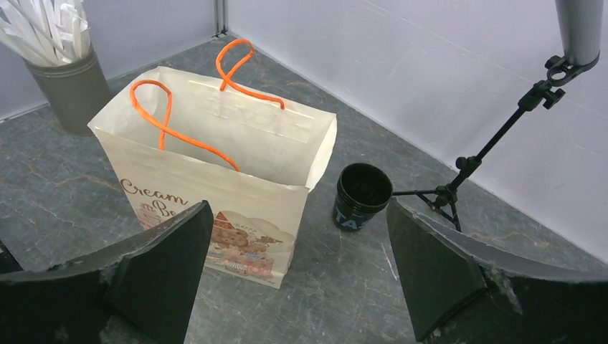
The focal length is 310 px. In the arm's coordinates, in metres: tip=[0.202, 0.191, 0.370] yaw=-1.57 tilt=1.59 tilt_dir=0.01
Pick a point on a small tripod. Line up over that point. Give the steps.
Small tripod: pixel (539, 93)
Spot straight below the gripper: below the image
Offset right in the image ≈ 0.324 m
Offset up in the image ≈ 0.257 m
Image right, in the arm's axes = (cos(yaw), sin(yaw)) = (cos(-1.57), sin(-1.57)) = (0.001, -1.000)
Image up, in the arm's axes = (-sin(yaw), cos(yaw)) = (1.000, 0.001)
Move = offset right · image right + offset up · image up = 0.324 · (0.001, -1.000) + 0.257 · (1.000, 0.001) = (0.257, -0.324) m
Goal = tip + move = (0.202, 0.191) + (0.257, -0.324) = (0.459, -0.133) m
Length of the move = √(0.257² + (-0.324)²) = 0.414 m
Lined up before the move (within 0.02 m)? 0.414 ≥ 0.02, so no
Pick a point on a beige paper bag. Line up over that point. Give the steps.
Beige paper bag: pixel (277, 141)
Spot straight below the gripper: below the image
Offset right in the image ≈ -0.008 m
Offset up in the image ≈ 0.203 m
Image right, in the arm's axes = (cos(yaw), sin(yaw)) = (cos(-1.57), sin(-1.57)) = (0.001, -1.000)
Image up, in the arm's axes = (-sin(yaw), cos(yaw)) = (1.000, 0.001)
Move = offset right · image right + offset up · image up = -0.008 · (0.001, -1.000) + 0.203 · (1.000, 0.001) = (0.203, 0.008) m
Goal = tip + move = (0.202, 0.191) + (0.203, 0.008) = (0.405, 0.199) m
Length of the move = √(0.203² + 0.008²) = 0.203 m
Lined up before the move (within 0.02 m)? 0.203 ≥ 0.02, so no
